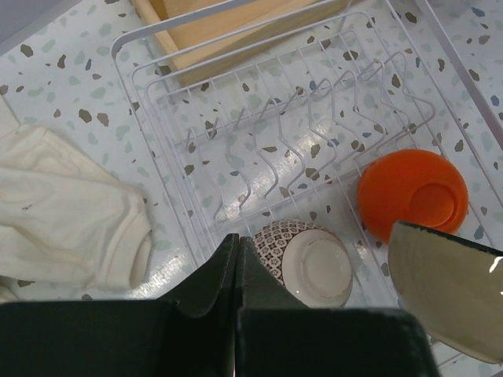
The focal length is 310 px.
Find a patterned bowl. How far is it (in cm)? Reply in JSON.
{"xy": [308, 259], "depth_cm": 26.9}
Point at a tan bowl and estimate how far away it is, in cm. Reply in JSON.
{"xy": [446, 275], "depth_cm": 16.5}
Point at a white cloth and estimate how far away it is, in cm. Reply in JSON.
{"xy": [75, 227], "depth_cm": 32.6}
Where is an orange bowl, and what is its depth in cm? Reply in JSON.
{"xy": [414, 186], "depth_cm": 29.2}
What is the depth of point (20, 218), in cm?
32.0
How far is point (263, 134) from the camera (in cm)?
38.9
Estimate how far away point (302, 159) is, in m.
0.384
